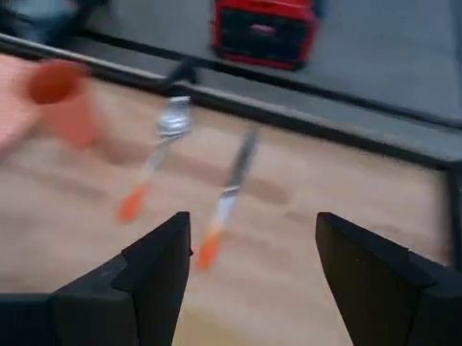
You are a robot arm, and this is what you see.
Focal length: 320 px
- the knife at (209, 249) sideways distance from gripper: Left: 3.5 cm.
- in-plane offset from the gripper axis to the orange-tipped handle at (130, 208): Left: 13.9 cm and down: 13.0 cm.
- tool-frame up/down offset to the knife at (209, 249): Down: 16.7 cm.
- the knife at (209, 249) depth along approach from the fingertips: 23.5 cm.
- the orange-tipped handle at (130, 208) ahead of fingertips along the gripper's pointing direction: 27.3 cm.
